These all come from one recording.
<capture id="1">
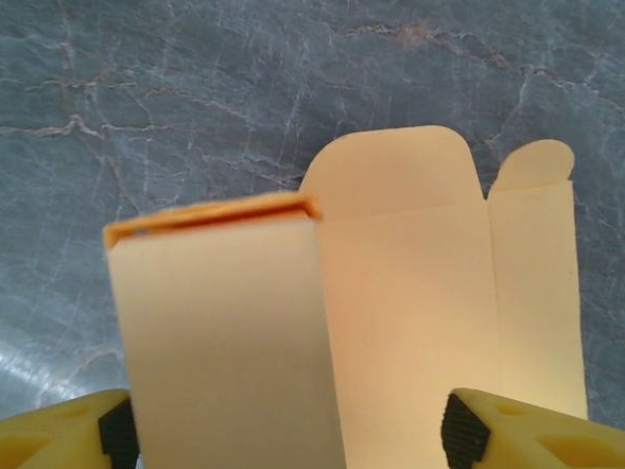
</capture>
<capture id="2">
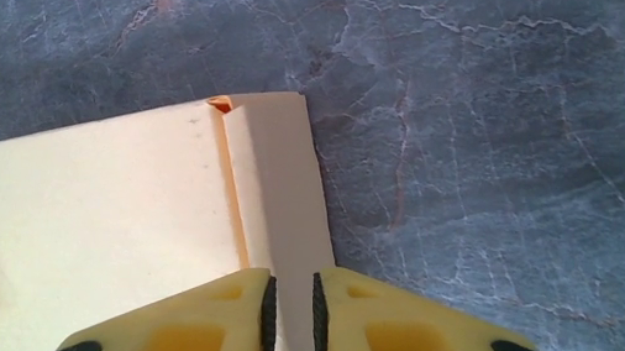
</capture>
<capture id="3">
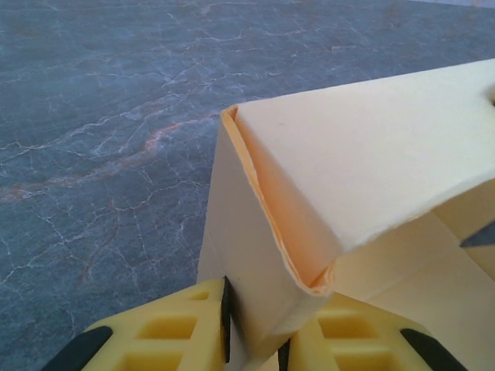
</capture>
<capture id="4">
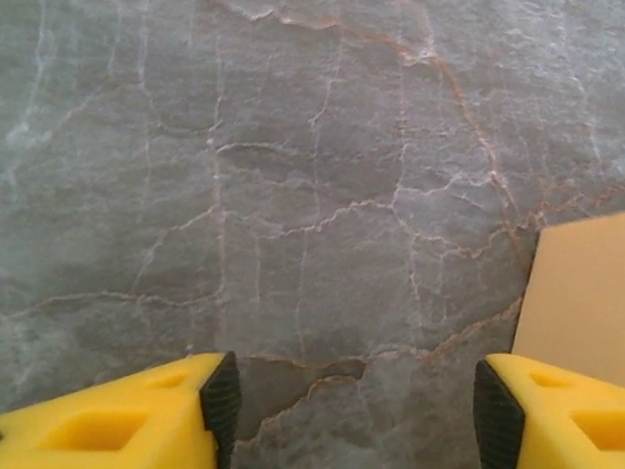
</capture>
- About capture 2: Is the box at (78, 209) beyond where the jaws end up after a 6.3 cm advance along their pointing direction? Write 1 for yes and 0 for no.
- 0
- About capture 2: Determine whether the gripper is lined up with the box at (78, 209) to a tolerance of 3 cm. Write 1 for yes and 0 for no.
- 0
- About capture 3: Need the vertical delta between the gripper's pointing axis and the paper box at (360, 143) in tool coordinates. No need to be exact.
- 5 cm up
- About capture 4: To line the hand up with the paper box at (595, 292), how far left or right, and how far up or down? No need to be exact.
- 5 cm to the right, 0 cm up
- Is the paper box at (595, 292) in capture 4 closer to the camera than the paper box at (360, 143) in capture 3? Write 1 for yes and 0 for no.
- 0
